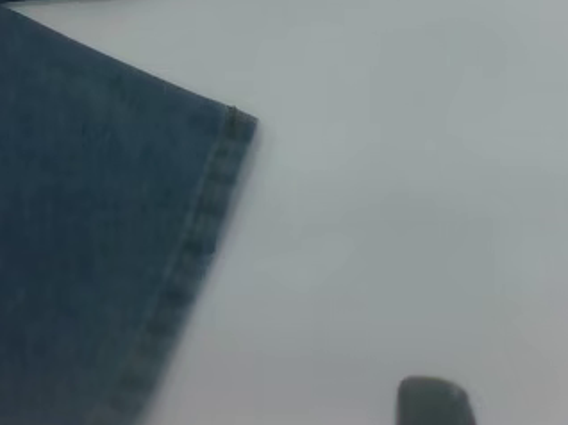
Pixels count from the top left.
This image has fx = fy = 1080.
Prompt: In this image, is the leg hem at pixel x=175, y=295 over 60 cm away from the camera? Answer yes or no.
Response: No.

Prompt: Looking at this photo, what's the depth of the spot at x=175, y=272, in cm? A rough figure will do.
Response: 48 cm.

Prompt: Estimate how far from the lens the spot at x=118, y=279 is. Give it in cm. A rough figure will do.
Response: 48 cm.

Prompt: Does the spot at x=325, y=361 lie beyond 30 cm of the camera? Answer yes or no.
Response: Yes.

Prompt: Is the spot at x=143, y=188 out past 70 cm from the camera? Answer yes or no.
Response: No.

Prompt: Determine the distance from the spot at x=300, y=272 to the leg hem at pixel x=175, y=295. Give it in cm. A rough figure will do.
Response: 6 cm.

